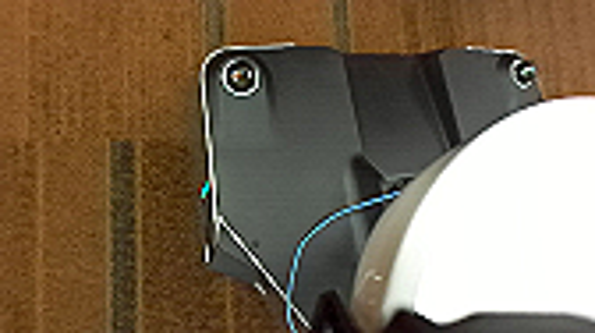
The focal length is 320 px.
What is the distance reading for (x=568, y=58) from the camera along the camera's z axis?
3.600 ft

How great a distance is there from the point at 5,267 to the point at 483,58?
0.980 m

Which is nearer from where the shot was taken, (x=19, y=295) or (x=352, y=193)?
(x=352, y=193)

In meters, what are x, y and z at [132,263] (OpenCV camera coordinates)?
(-0.338, 0.200, 0.659)

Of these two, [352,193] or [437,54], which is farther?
[437,54]

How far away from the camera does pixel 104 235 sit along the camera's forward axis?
2.131 ft

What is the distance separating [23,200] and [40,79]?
240mm

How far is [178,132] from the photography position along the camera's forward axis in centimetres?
69.9

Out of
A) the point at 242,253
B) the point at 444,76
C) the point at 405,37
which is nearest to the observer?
the point at 242,253

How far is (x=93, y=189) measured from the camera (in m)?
0.650

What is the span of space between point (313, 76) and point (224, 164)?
0.193 metres

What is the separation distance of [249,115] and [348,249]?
23.3 cm

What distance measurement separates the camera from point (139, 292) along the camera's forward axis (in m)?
0.660

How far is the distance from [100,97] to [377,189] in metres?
0.587

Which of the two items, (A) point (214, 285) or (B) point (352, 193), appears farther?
(A) point (214, 285)

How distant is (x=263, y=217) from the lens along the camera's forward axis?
1.419 ft

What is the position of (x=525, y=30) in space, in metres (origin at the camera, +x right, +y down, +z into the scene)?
(0.745, -0.446, 1.047)

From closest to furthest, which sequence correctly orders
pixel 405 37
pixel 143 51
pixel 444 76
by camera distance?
pixel 444 76 → pixel 143 51 → pixel 405 37

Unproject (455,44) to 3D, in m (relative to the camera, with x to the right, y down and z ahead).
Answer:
(0.465, -0.361, 0.946)

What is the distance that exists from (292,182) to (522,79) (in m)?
0.501

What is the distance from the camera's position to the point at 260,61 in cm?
47.3

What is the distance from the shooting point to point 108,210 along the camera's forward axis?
0.654 m

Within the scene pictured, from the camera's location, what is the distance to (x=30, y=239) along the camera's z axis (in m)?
0.617
